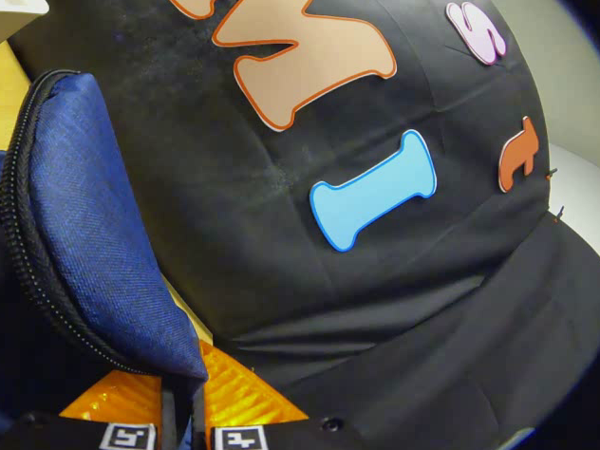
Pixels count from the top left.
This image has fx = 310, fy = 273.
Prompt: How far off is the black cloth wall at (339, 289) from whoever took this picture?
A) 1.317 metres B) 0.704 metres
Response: B

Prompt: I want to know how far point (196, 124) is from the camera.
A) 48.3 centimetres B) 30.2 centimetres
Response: A

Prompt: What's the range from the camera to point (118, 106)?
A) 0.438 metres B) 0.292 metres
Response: A

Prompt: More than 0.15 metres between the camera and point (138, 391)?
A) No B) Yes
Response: A

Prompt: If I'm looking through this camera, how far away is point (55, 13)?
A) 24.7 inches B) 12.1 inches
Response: B

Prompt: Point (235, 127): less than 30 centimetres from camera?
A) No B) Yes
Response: A

